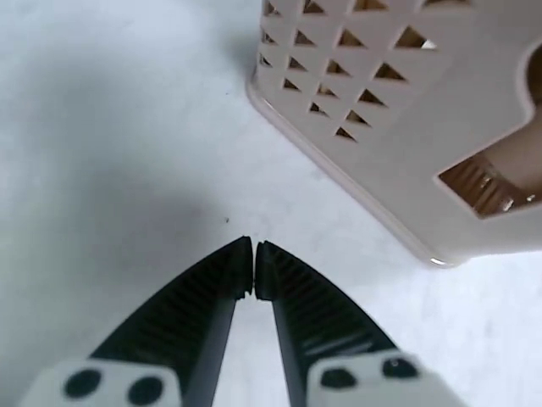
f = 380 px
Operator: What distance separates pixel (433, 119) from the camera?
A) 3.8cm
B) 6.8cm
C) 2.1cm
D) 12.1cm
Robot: D)
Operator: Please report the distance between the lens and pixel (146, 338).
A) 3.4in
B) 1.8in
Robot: A)
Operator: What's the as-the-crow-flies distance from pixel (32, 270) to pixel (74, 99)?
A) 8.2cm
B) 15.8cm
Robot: A)
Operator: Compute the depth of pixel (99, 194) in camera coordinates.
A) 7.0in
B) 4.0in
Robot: A)
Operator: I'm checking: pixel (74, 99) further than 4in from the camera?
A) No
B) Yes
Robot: B)
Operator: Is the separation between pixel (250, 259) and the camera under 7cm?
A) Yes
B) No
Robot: B)
